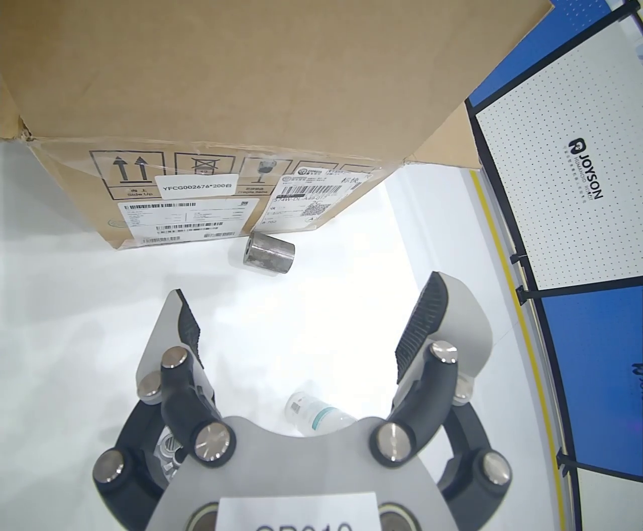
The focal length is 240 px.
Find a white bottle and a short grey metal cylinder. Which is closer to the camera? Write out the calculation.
White bottle: at (309, 414), depth ≈ 24.1 cm
Short grey metal cylinder: at (269, 253), depth ≈ 26.6 cm
Comparison: 24.1 < 26.6
Closer to the camera: white bottle
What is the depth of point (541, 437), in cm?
159.3
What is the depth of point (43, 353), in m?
0.194
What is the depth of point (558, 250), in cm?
157.9
